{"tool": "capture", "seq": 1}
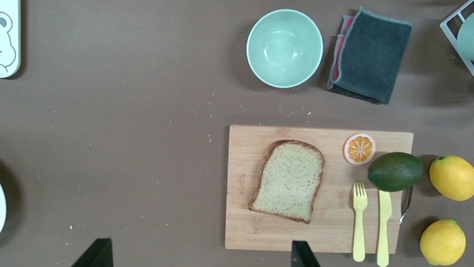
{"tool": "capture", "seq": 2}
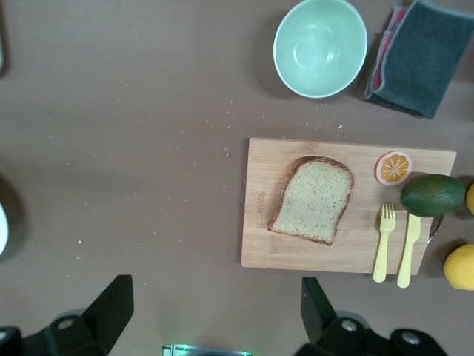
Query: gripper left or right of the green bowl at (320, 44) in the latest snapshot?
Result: left
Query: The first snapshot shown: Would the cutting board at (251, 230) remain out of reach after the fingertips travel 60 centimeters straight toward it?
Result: no
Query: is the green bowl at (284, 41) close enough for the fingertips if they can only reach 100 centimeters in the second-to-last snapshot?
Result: yes
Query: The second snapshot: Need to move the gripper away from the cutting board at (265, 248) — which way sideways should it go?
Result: left
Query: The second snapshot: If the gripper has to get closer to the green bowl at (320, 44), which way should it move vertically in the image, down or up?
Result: up
